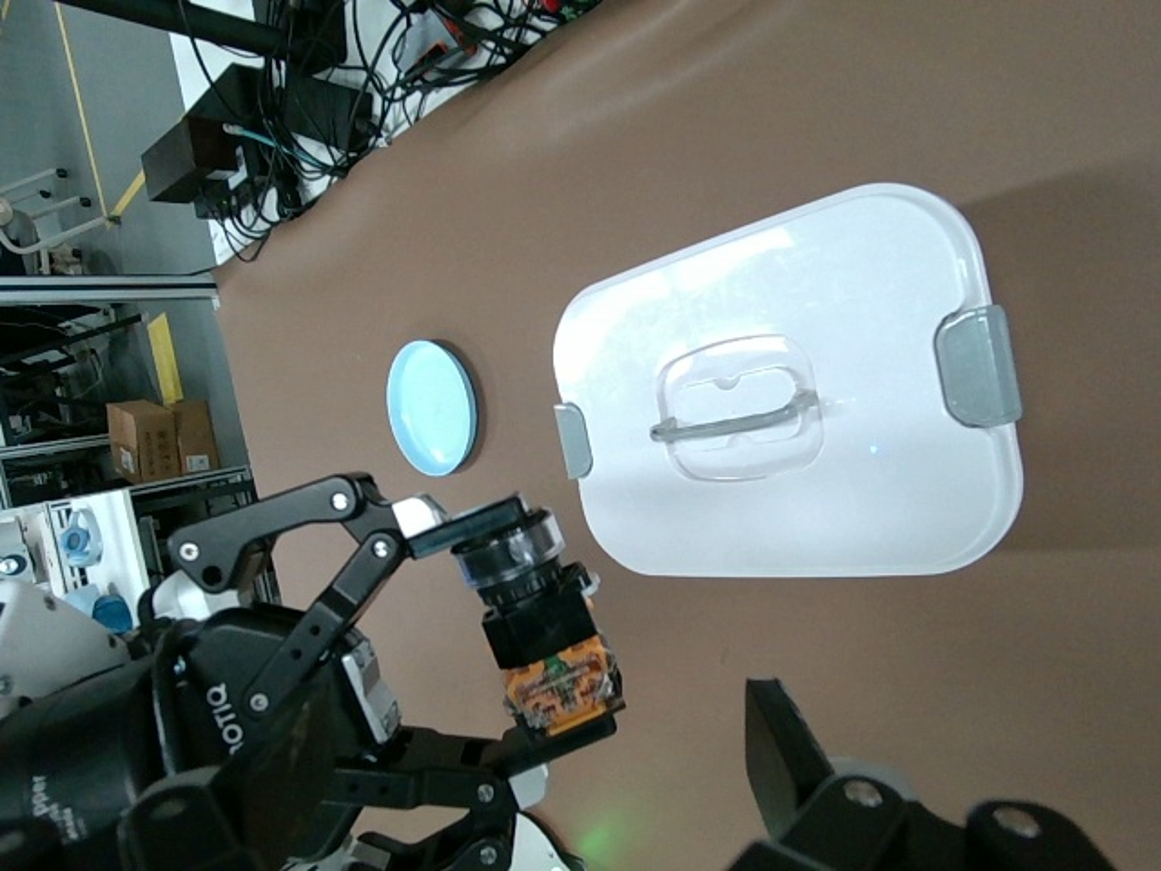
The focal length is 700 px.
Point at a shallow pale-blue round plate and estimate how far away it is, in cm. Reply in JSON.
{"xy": [429, 385], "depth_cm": 95.3}
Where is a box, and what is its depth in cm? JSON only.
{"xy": [138, 452], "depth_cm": 313.2}
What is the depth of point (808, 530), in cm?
46.9
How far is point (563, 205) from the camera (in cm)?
76.2
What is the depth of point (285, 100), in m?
1.046
